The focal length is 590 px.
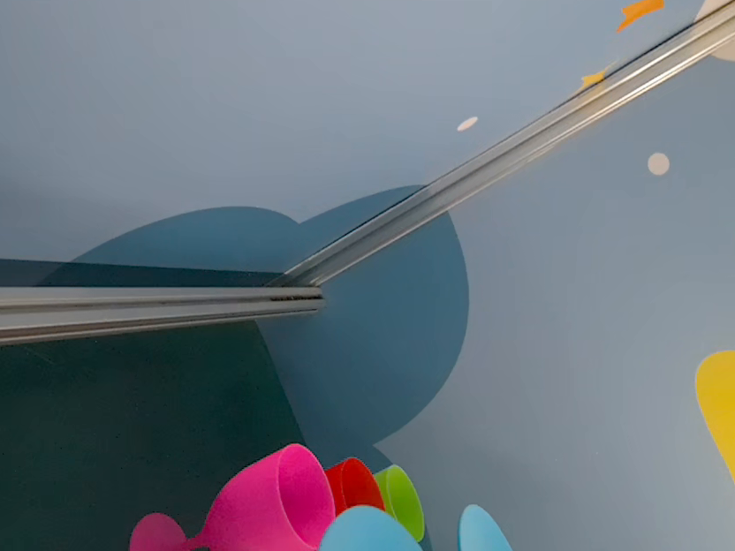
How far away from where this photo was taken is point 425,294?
2.802 feet

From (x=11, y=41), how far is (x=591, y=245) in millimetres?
690

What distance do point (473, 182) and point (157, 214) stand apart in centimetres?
45.4

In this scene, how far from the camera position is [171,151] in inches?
16.18

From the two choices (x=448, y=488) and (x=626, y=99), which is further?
(x=448, y=488)

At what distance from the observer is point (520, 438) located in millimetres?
811

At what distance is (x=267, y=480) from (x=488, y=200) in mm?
501

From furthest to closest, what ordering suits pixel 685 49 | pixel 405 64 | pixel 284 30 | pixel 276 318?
1. pixel 276 318
2. pixel 685 49
3. pixel 405 64
4. pixel 284 30

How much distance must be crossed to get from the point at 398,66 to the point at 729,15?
0.492 meters

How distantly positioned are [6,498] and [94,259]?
19.2 centimetres

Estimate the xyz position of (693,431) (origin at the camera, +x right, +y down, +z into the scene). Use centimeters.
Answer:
(41.1, 18.6, 74.3)

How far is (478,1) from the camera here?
420 mm

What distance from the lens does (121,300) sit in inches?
20.58

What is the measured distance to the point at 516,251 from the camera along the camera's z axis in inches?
31.98

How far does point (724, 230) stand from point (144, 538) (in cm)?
72.3

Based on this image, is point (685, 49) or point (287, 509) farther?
point (685, 49)

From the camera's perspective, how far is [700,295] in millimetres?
741

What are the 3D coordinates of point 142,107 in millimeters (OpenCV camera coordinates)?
(-129, -88, 346)

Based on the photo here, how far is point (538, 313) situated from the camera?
803 millimetres

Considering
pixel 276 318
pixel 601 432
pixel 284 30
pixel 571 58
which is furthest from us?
pixel 276 318

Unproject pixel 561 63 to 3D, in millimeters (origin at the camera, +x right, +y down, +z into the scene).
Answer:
(199, -199, 620)

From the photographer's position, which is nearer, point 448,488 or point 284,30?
point 284,30

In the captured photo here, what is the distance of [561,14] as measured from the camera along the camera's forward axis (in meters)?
0.505
